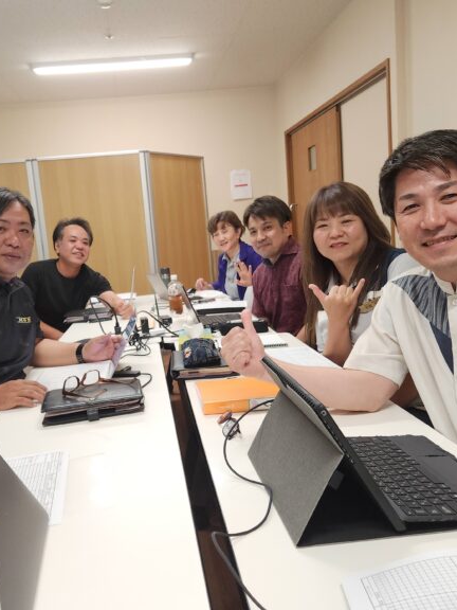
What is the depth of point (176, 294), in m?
2.903
